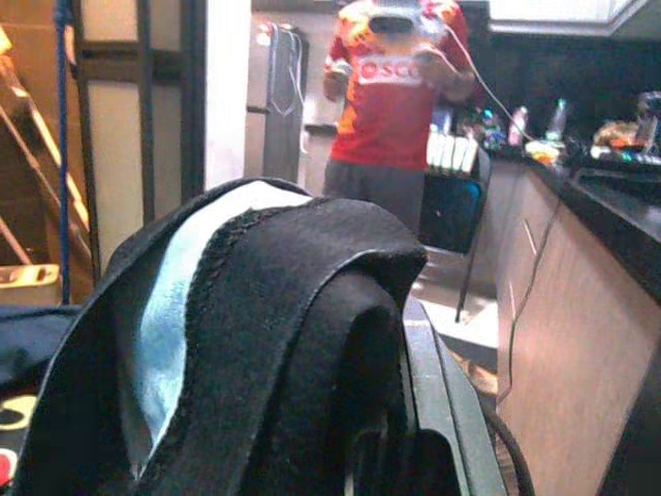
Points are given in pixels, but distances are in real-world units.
(1) How far do you reckon pixel x=245, y=248 is from pixel x=156, y=39?
Solution: Somewhere around 1090 millimeters.
(2) what depth is pixel x=156, y=39 at
Solution: It's about 967 millimeters away.
(3) Of pixel x=472, y=146 and pixel x=77, y=57, is the latter farther from the camera? Return a boolean.
Solution: False
(4) I need to know which of pixel x=587, y=393 and pixel x=349, y=37 is farther from the camera.
Solution: That would be pixel x=349, y=37.
(5) How far do you reckon pixel x=349, y=37 is from pixel x=472, y=146?
Solution: Around 753 millimeters, point to point.
(6) I'd like the distance from the camera to pixel x=245, y=248.
Solution: About 70 millimeters from the camera.
(7) What's the depth of pixel x=155, y=244 in this frame?
Solution: Close to 76 millimeters.
